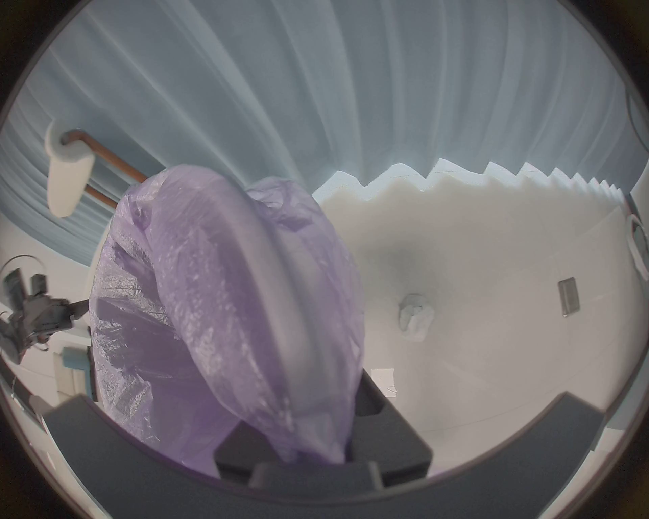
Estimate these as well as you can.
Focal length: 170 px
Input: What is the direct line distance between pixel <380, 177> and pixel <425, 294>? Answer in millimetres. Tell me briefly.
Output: Measured in 3D, the distance from pixel <380, 177> to pixel <425, 294> is 419 millimetres.
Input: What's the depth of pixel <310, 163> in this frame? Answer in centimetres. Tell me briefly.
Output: In camera coordinates, pixel <310, 163> has a depth of 50.0 centimetres.
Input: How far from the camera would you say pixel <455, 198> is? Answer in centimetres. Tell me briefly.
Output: The estimated depth of pixel <455, 198> from the camera is 45.7 centimetres.
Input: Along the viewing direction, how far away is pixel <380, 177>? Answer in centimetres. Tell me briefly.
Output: The estimated depth of pixel <380, 177> from the camera is 57.0 centimetres.
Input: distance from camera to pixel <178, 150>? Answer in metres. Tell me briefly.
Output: Along the camera's viewing axis, pixel <178, 150> is 0.397 metres out.
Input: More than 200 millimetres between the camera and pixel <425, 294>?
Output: Yes
